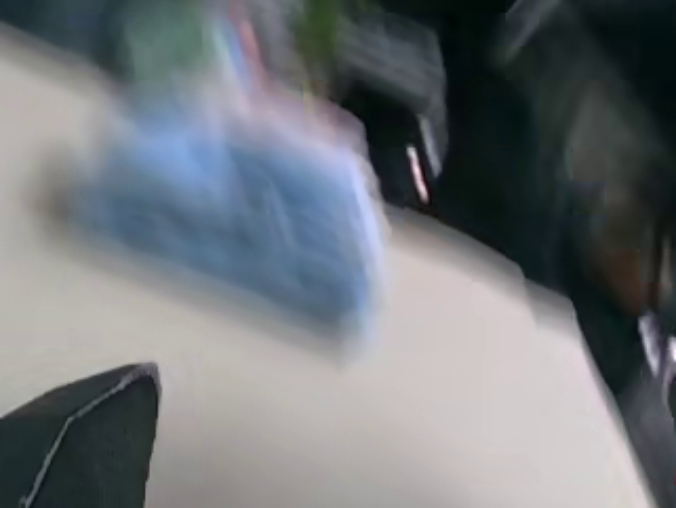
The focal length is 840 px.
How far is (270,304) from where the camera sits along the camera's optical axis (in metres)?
0.389

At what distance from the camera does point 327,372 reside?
351 mm

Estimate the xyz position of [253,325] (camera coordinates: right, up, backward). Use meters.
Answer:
(-0.037, -0.032, -0.362)

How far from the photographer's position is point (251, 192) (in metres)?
0.398

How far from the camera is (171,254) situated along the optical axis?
0.385m

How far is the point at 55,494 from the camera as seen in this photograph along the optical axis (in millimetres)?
70

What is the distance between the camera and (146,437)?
3.85 inches

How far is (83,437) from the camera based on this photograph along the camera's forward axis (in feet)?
0.255

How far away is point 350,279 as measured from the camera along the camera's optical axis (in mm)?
399

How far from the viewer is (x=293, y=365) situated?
0.341 meters

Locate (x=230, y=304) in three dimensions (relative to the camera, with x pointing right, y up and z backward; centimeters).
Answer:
(-4.8, -2.3, -37.0)
